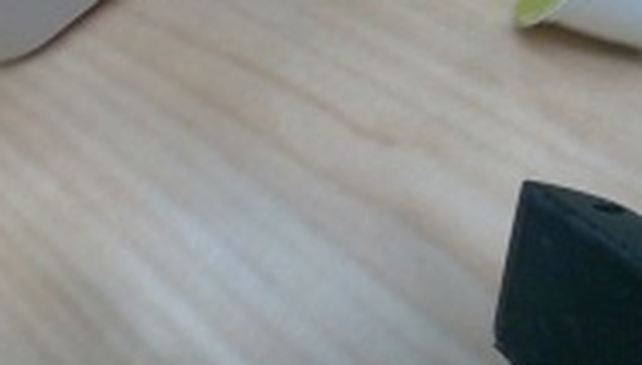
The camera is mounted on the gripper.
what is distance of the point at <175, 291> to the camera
14.0 centimeters

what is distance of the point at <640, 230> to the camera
8.8 centimeters

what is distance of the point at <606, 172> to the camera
16.8 centimeters

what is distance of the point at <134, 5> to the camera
18.5 centimeters

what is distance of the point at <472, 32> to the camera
18.9 centimeters

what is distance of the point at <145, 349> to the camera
13.2 centimeters

